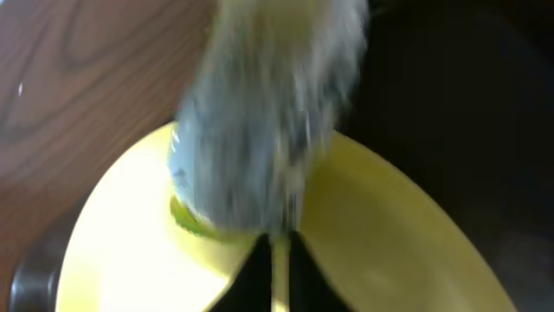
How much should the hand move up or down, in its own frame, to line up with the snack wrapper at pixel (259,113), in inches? up: 1.7
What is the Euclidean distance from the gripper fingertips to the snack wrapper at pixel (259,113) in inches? 1.9
